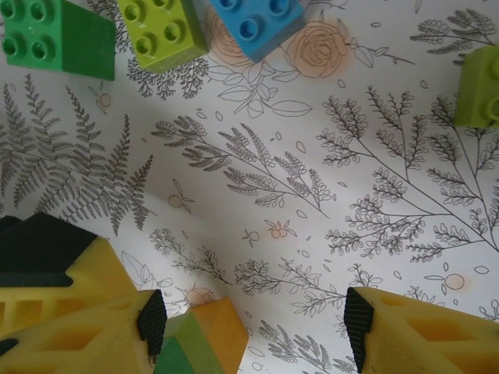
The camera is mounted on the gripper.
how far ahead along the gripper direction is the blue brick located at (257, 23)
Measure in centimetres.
About 8.0 centimetres.
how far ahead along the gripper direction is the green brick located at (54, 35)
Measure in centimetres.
About 8.5 centimetres.
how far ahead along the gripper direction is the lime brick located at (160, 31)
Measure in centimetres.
About 9.5 centimetres.
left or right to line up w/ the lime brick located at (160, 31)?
Pretty sure it's left.
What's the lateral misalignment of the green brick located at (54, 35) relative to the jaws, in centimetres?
It's 9.0 centimetres left.
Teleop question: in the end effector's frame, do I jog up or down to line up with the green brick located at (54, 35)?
Move up.
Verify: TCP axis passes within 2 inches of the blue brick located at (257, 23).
no
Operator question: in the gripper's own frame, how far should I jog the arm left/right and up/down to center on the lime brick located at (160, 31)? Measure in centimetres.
You'd move 4.5 centimetres left and 7.8 centimetres up.
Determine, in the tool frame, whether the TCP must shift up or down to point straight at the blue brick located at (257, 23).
Shift up.
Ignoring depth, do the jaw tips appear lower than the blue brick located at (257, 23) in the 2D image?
Yes.
